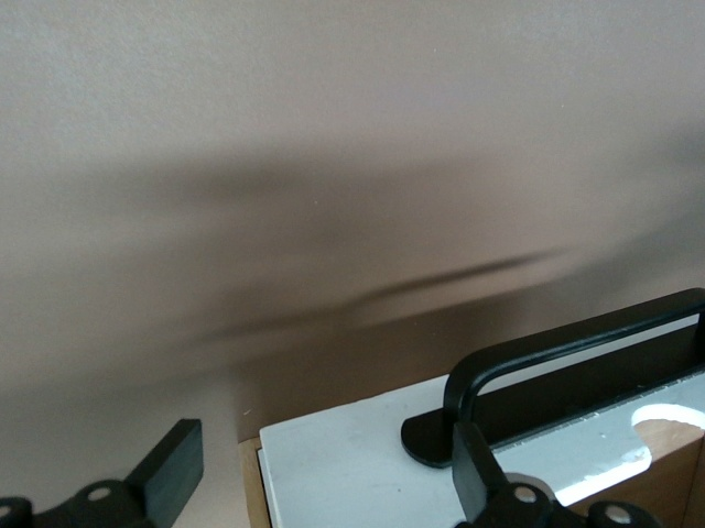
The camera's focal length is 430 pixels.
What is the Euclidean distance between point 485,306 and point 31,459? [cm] 34.8 centimetres
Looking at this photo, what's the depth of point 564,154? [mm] 344 millimetres
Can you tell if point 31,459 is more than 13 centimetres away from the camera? Yes
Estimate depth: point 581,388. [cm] 19.4 centimetres
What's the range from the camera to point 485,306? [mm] 370 millimetres
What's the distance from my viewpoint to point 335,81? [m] 0.263 metres
